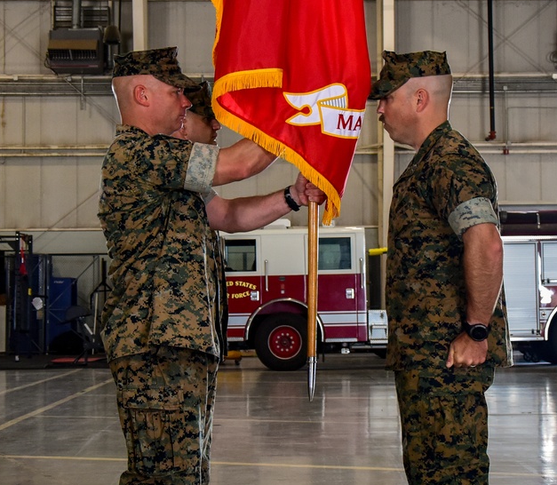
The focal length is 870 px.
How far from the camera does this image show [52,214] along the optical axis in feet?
61.9

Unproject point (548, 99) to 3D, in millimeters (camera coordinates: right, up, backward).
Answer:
(5914, 3142, -18911)

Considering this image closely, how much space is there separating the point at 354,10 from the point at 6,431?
5.89 meters

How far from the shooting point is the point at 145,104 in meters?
3.34

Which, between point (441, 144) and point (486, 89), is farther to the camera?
point (486, 89)

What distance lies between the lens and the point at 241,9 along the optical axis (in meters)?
3.66

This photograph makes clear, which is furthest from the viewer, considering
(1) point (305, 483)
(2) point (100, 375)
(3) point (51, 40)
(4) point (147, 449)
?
(3) point (51, 40)

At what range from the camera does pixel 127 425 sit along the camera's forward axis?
3.16 meters

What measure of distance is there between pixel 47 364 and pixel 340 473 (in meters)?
10.6

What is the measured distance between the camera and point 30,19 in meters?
19.0

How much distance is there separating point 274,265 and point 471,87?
7.34 meters

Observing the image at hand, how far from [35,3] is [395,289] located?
688 inches

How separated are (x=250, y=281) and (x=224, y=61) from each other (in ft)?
35.1

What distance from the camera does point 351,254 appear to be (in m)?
14.4

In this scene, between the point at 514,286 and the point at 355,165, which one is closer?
the point at 514,286

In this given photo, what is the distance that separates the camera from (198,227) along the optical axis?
326 cm

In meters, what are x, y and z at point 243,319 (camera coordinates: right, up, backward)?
(-0.56, -1.24, -14.12)

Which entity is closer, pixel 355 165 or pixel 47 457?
pixel 47 457

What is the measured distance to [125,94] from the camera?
3346mm

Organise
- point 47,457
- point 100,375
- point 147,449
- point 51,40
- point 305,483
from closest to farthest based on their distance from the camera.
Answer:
point 147,449 < point 305,483 < point 47,457 < point 100,375 < point 51,40

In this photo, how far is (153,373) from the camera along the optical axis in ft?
10.3

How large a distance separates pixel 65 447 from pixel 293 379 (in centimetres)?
601

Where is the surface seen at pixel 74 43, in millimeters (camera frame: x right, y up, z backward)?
(-4154, 4058, -17821)
